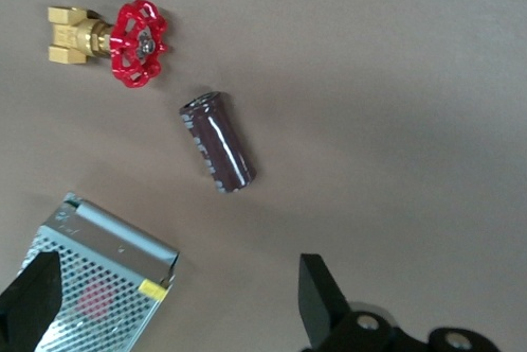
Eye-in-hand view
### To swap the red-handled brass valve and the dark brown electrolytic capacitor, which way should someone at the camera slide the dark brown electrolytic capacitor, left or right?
left

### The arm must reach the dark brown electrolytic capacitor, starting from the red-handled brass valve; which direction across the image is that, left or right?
right

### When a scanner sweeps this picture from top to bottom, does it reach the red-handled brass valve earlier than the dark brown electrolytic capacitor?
yes

